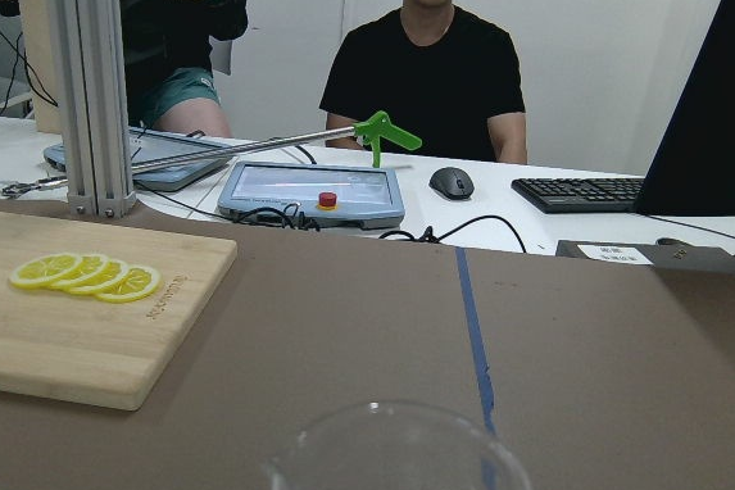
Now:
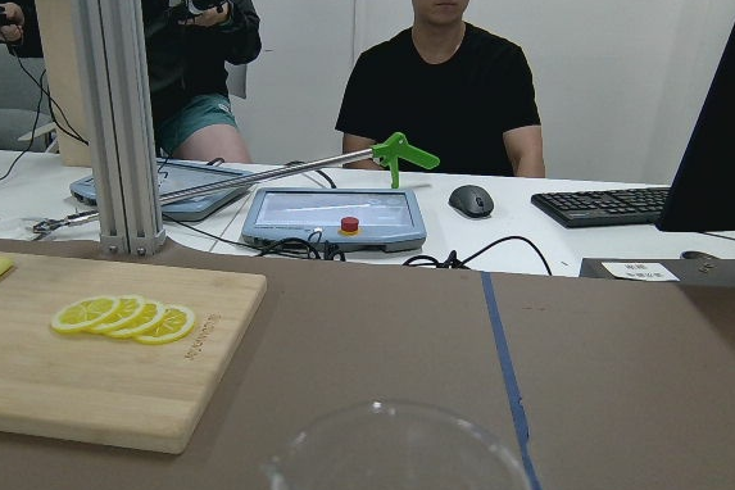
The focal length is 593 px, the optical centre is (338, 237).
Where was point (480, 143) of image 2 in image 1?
[464, 126]
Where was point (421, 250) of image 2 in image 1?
[398, 228]
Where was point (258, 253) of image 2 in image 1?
[232, 222]
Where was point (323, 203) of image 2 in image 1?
[303, 179]
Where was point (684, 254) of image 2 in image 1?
[659, 241]
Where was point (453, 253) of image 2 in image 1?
[429, 228]
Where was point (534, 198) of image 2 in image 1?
[514, 183]
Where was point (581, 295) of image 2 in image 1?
[555, 273]
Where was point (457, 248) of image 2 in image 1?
[433, 224]
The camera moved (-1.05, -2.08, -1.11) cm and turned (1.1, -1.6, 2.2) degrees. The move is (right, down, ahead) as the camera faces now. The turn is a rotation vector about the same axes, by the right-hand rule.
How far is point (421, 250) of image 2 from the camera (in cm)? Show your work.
Same point in image 1: (398, 228)
Lens distortion: small
Corrected for the turn = (398, 228) rotated by (-1.1, 1.6, -2.2) degrees = (415, 237)
Parallax in y = 237 - 250 = -13 px
Pixels from centre = 237 - 237 = 0 px
Depth = (focal length · move down - pixels from centre · move ahead) / parallax = (593 · (-2.08) - 0 · (-1.11)) / (-13) = (-1233.44 - 0) / (-13) = -1233.44 / (-13) = 94.9 cm
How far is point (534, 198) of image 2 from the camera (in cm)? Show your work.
Same point in image 1: (514, 183)
Lens distortion: small
Corrected for the turn = (514, 183) rotated by (-1.1, 1.6, -2.2) degrees = (530, 187)
Parallax in y = 187 - 198 = -11 px
Pixels from centre = 187 - 237 = -50 px
Depth = (focal length · move down - pixels from centre · move ahead) / parallax = (593 · (-2.08) - (-50) · (-1.11)) / (-11) = (-1233.44 - 55.5) / (-11) = -1288.94 / (-11) = 117.2 cm
